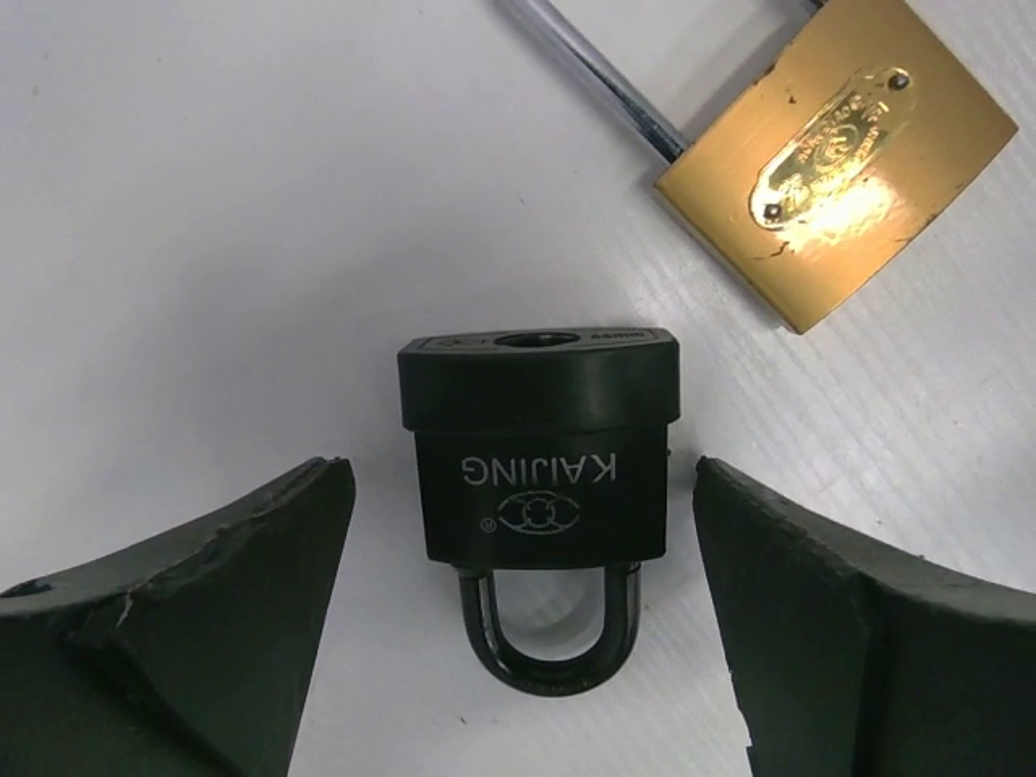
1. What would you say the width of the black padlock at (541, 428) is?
2.0 inches
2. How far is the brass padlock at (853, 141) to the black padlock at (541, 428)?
3.2 inches
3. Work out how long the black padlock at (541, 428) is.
3.4 inches
